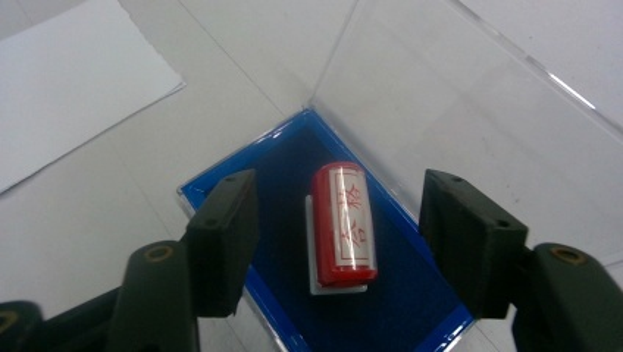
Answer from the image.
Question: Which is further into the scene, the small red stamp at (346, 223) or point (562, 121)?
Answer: Point (562, 121).

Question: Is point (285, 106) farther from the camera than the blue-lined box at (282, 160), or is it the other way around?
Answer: Point (285, 106).

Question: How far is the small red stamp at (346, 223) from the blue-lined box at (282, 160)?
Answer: 5.6 cm.

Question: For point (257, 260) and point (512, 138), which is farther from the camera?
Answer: Point (512, 138).

